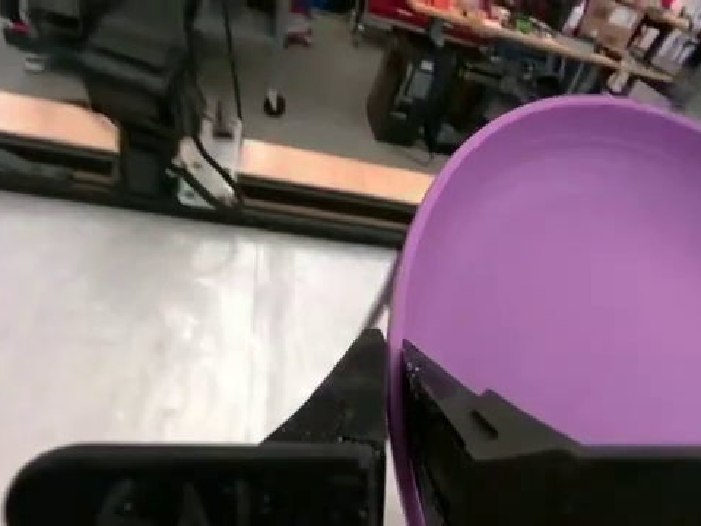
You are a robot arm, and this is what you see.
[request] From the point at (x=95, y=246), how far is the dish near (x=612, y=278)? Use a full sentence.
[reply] A straight line from the point at (x=95, y=246) to the dish near (x=612, y=278) would be 37.6 centimetres long.
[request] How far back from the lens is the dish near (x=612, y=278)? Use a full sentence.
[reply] Along the camera's viewing axis, the dish near (x=612, y=278) is 15.7 centimetres out.
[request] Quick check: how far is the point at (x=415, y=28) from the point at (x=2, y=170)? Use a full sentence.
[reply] The distance from the point at (x=415, y=28) to the point at (x=2, y=170) is 276.5 centimetres.
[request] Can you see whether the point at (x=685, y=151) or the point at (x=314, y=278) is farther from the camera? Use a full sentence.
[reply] For the point at (x=685, y=151) versus the point at (x=314, y=278), the deeper object is the point at (x=314, y=278).
